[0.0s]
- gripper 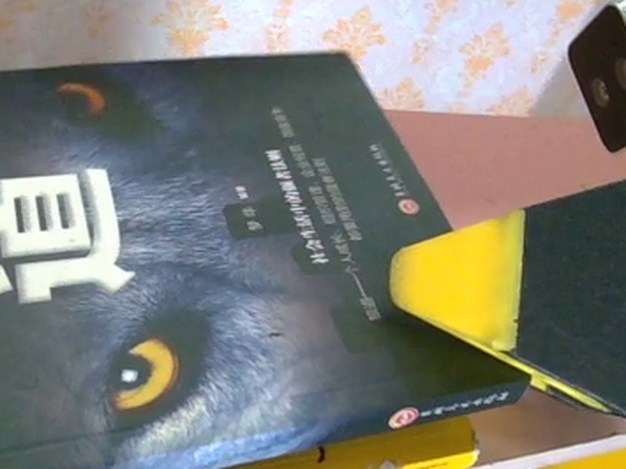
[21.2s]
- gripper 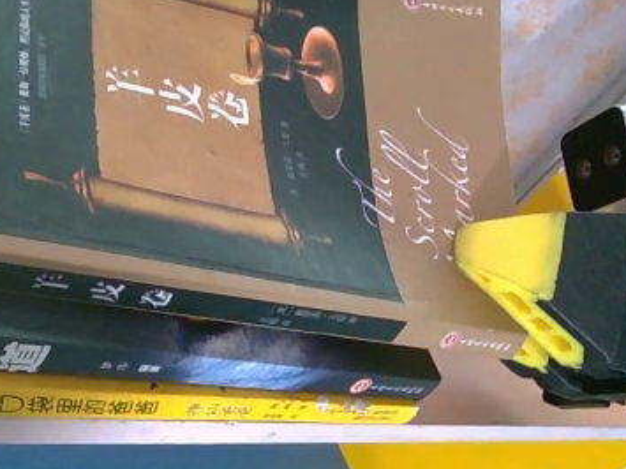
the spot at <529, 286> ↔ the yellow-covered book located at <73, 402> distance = 0.154 m
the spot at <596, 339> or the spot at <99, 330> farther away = The spot at <596, 339>
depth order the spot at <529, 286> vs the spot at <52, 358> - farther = The spot at <529, 286>
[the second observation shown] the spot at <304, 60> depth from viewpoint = 0.252 m
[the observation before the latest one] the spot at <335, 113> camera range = 0.244 m
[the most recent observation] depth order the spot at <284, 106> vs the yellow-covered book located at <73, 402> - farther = The spot at <284, 106>
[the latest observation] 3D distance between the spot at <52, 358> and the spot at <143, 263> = 0.033 m
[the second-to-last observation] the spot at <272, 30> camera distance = 0.552 m
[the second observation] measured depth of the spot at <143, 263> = 0.176 m
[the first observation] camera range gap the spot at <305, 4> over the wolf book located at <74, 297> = 0.376 m
